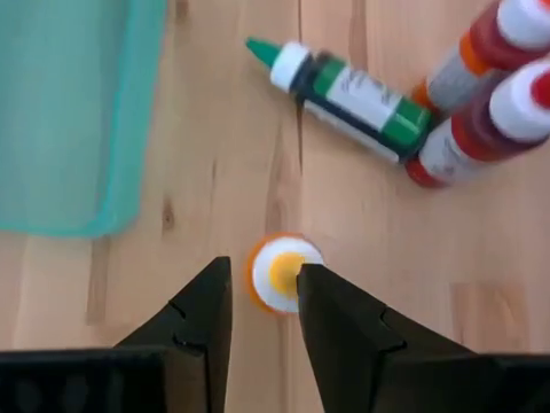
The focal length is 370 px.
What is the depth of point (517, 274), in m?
0.218
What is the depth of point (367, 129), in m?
0.211
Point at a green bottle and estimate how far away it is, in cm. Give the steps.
Location: (347, 98)
Edge pixels: (250, 39), (422, 143)
Size in the image = √((422 - 250)² + (143 - 39)²) = 201 px
Actual size ≈ 11.9 cm
Distance from the camera = focal length × actual size / size in the image = 370 × 11.9 / 201 = 21.9 cm
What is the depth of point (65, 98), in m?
0.250
